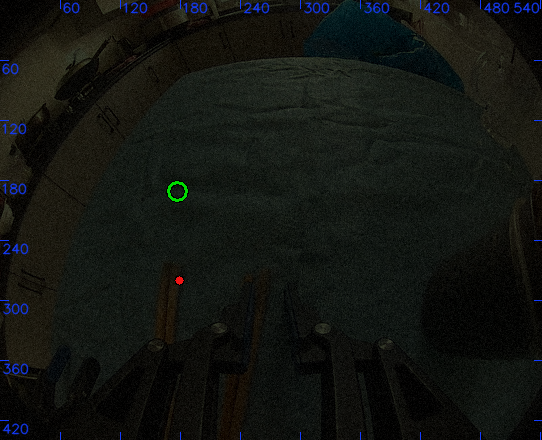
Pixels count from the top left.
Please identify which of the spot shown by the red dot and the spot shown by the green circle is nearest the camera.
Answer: spot shown by the red dot
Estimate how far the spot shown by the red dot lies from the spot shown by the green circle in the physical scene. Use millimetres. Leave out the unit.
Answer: 87
